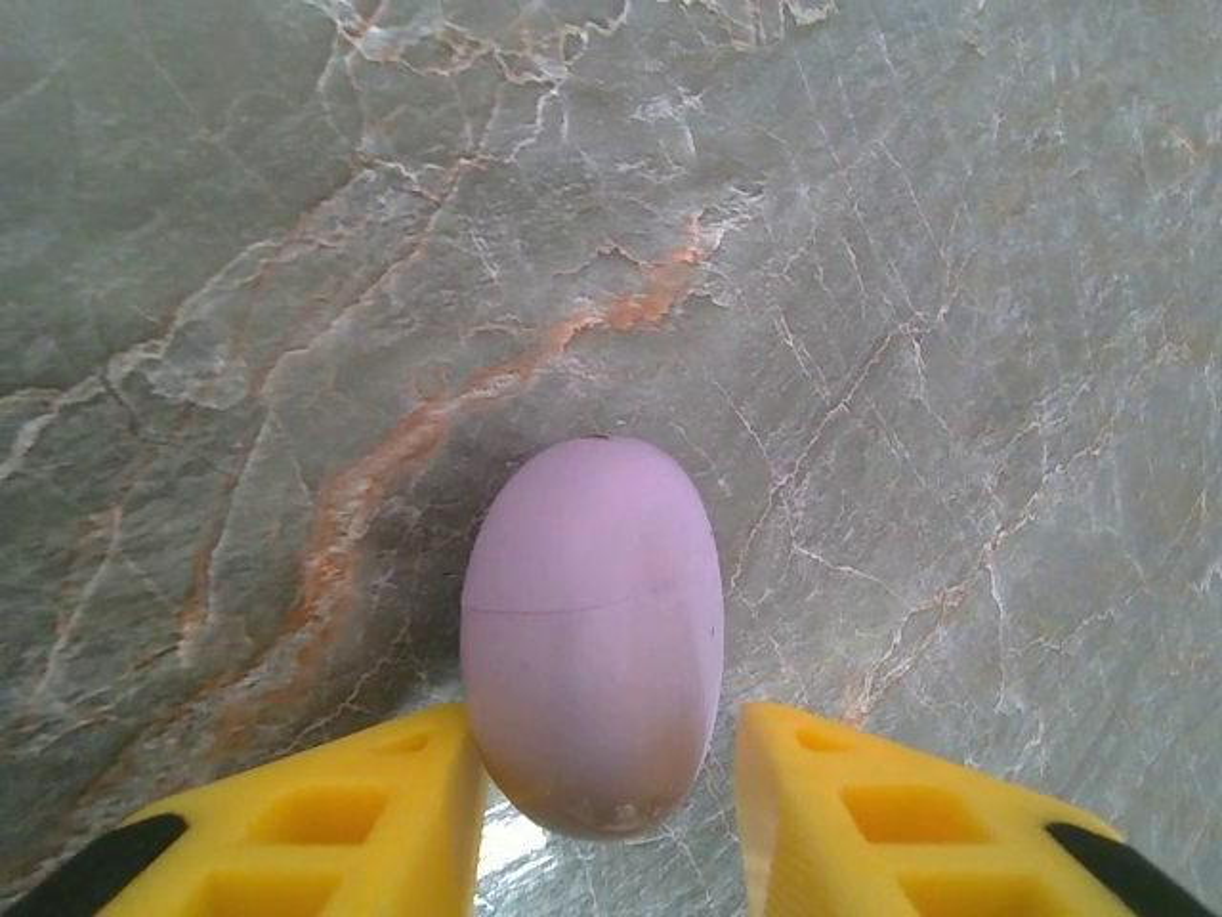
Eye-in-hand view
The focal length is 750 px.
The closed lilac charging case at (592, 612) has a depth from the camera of 0.075 m.
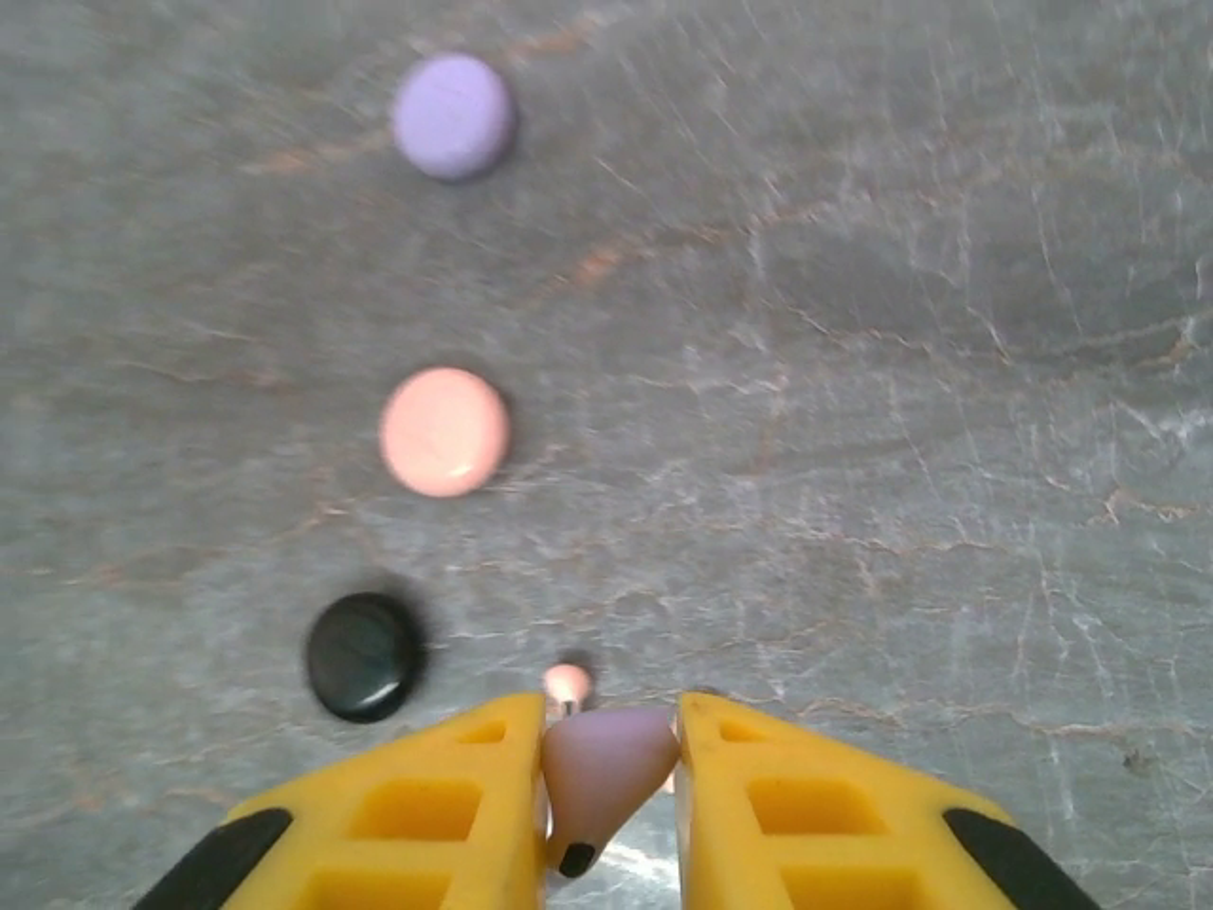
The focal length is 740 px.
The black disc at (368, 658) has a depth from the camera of 0.278 m.
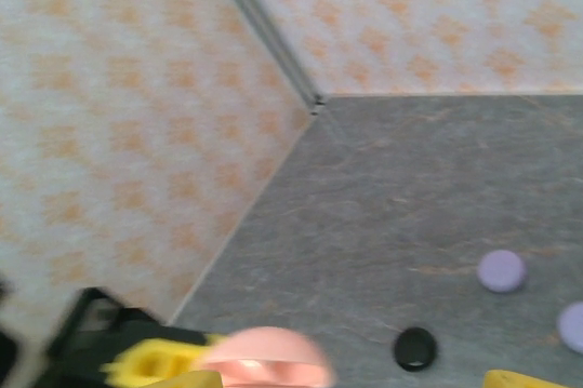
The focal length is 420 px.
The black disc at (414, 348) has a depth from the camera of 0.457 m.
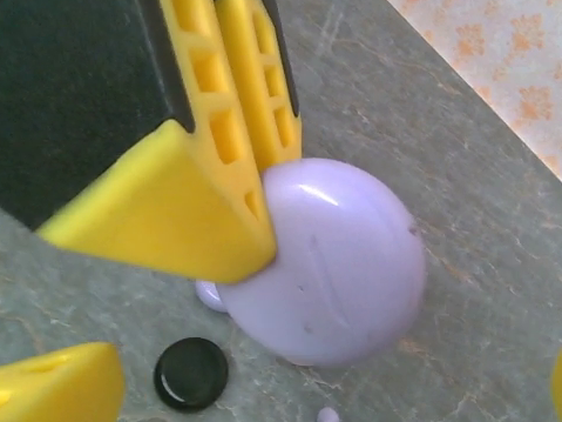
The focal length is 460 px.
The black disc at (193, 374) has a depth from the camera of 0.308 m.
